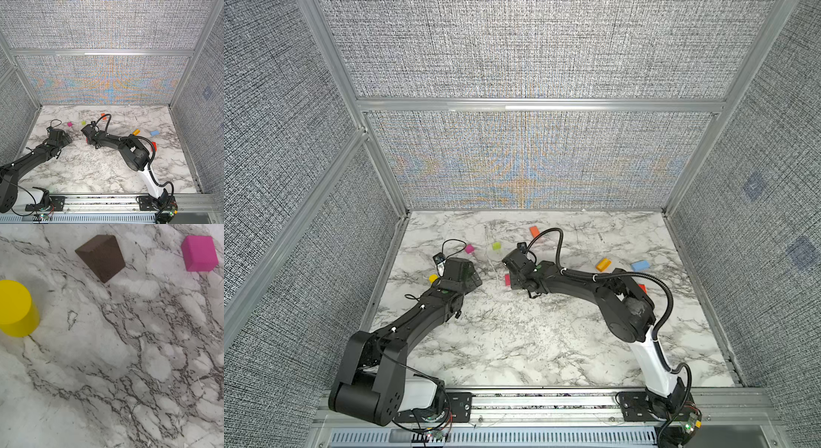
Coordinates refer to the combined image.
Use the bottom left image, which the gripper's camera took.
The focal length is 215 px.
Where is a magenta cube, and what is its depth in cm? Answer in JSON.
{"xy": [199, 252], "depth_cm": 21.4}
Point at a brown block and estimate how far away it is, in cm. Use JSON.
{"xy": [101, 256], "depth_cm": 18.5}
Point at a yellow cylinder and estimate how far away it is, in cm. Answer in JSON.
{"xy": [10, 306], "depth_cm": 14.0}
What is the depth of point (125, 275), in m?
0.20
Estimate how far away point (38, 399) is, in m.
0.16
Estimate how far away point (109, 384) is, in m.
0.17
